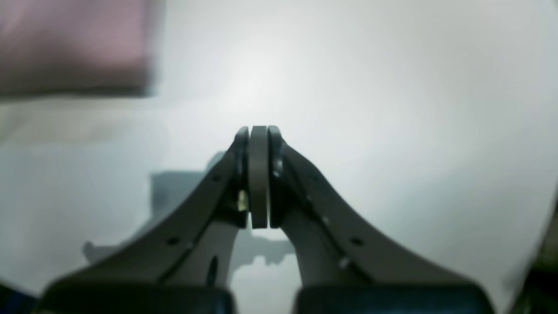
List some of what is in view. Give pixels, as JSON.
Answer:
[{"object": "T-shirt", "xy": [74, 43]}]

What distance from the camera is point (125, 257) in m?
0.053

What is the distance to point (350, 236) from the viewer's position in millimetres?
60

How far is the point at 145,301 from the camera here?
0.036 meters

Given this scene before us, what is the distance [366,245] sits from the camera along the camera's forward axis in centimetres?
5.8

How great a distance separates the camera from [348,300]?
1.46 inches

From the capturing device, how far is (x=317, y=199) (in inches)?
2.91

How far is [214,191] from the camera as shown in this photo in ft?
0.256

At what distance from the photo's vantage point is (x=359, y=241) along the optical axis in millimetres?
59
